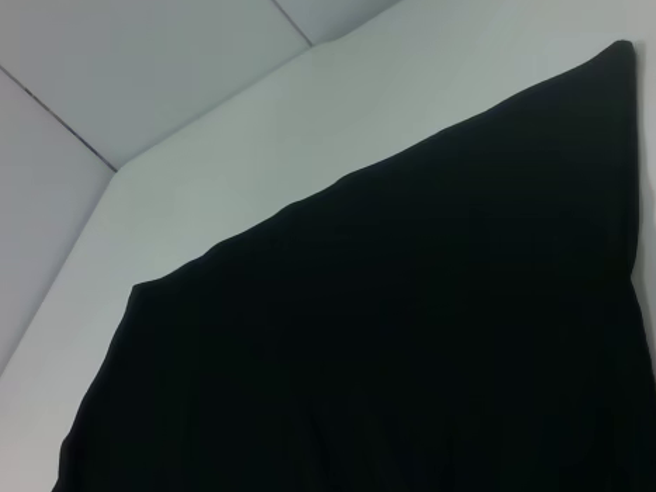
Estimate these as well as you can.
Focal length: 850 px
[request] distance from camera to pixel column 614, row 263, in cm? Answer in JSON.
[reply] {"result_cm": 45.5}
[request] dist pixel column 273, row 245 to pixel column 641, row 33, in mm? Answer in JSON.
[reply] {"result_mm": 332}
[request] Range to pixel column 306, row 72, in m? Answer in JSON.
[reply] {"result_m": 0.972}
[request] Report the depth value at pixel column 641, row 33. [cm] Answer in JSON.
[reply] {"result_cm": 58.1}
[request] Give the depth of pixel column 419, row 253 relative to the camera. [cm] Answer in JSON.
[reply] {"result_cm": 57.8}
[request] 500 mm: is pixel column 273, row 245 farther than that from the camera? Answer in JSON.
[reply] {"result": true}
